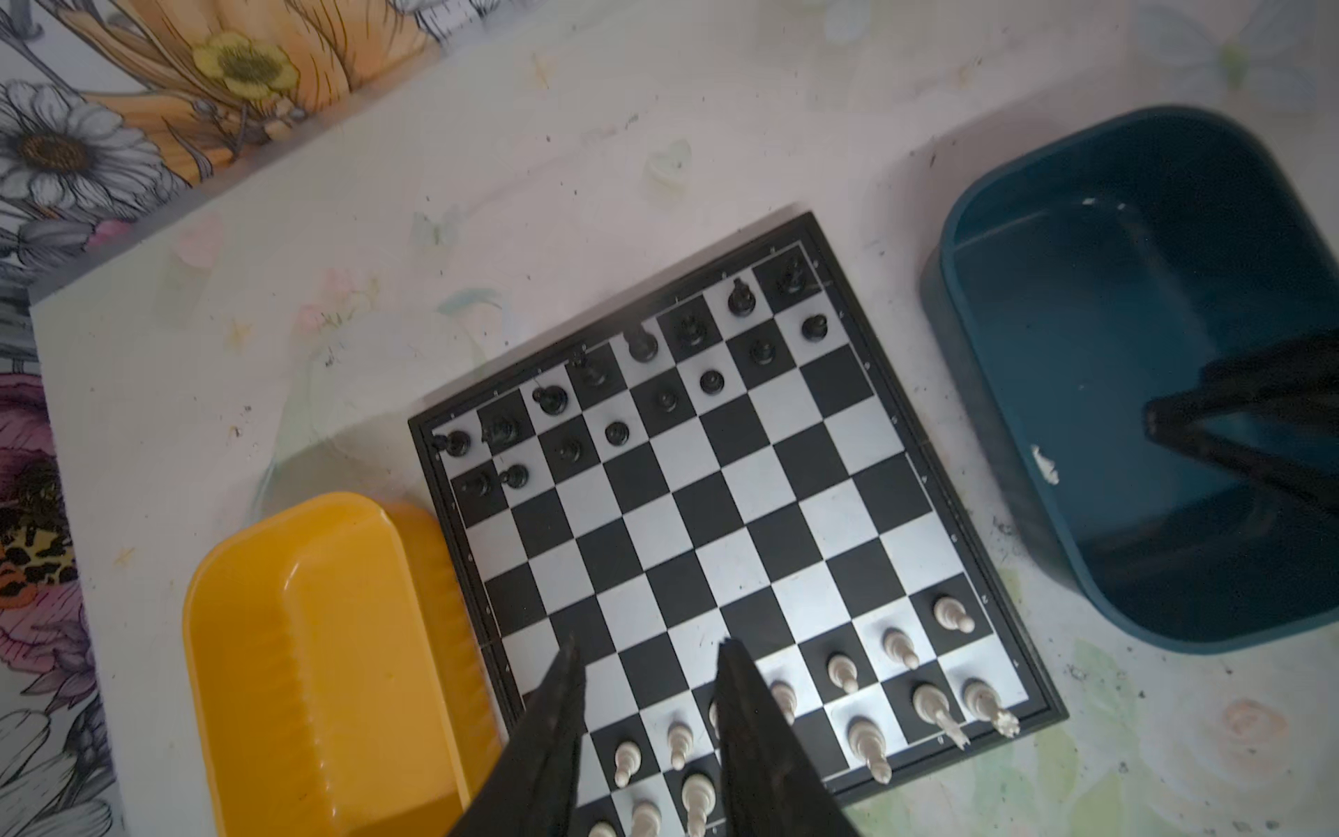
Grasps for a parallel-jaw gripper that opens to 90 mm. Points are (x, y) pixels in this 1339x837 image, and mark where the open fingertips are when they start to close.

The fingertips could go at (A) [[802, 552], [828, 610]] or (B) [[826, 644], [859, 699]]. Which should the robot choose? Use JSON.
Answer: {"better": "B", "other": "misses"}

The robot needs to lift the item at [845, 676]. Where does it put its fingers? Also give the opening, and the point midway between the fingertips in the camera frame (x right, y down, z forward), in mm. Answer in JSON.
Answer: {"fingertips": [[825, 646], [860, 698]], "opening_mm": 32, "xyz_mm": [112, 148, 278]}

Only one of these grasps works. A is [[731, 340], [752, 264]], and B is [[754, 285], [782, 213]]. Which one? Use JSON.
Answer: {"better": "A", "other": "misses"}

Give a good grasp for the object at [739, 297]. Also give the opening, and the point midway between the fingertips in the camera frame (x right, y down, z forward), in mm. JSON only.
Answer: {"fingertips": [[734, 328], [750, 276]], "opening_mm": 34, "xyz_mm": [59, -63, 311]}

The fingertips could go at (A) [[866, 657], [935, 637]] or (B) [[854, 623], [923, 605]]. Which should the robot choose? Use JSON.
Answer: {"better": "A", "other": "misses"}

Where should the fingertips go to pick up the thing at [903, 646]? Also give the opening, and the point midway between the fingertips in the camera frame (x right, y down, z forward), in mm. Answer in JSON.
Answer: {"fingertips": [[886, 684], [916, 612]], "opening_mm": 43, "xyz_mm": [146, 135, 276]}

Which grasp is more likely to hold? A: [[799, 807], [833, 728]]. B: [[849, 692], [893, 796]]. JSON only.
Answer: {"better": "B", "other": "misses"}

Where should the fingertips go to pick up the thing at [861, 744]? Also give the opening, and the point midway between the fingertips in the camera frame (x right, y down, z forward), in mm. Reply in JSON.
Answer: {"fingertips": [[836, 783], [896, 707]], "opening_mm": 53, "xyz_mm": [123, 183, 270]}

